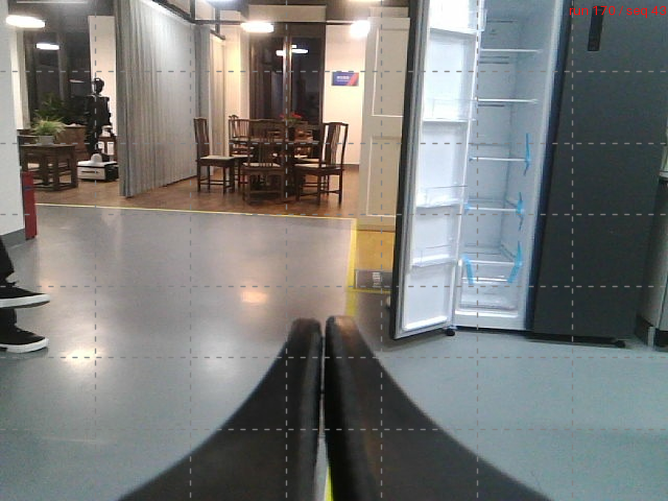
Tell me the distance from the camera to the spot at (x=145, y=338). 240 centimeters
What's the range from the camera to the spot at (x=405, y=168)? 219 centimeters
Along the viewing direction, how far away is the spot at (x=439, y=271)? 241 centimeters
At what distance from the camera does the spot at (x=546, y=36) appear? 234 centimeters
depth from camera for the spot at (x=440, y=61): 216 centimeters
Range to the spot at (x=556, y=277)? 242 centimeters
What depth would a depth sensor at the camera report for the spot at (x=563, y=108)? 228 centimeters
